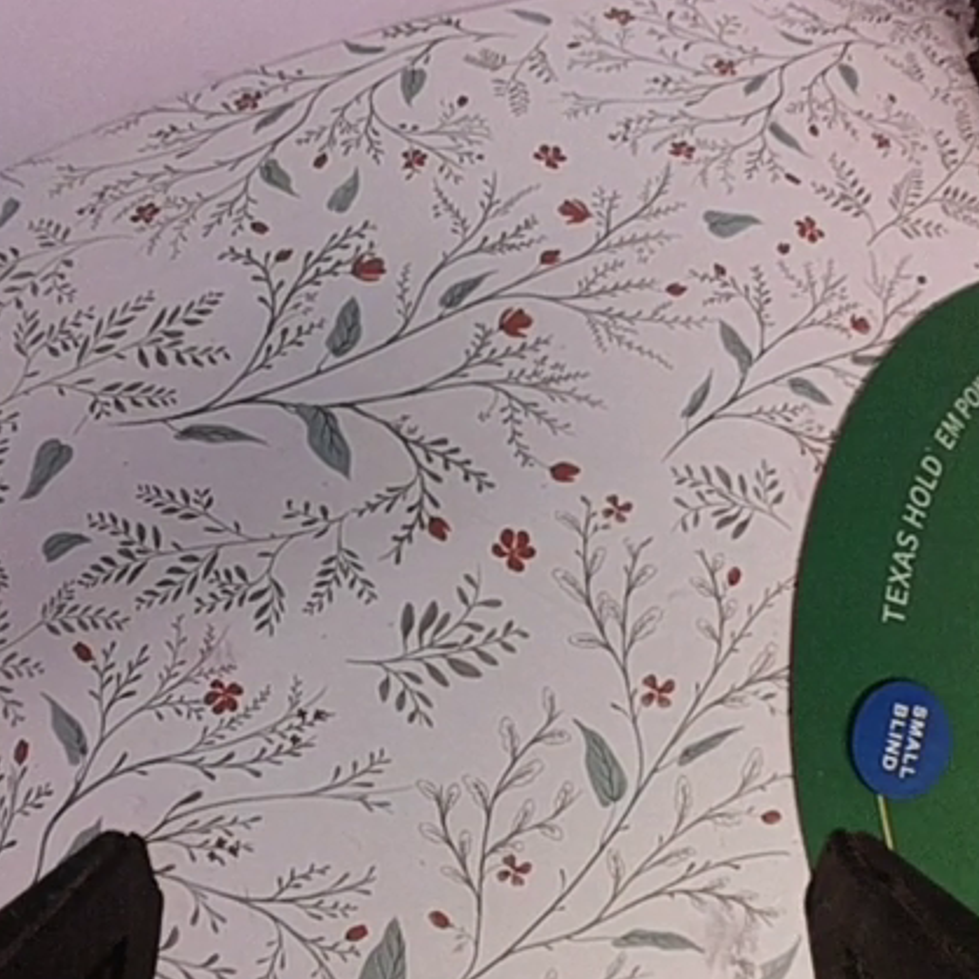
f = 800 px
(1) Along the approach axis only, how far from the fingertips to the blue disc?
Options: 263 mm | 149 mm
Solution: 149 mm
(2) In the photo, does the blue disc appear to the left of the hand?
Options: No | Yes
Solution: No
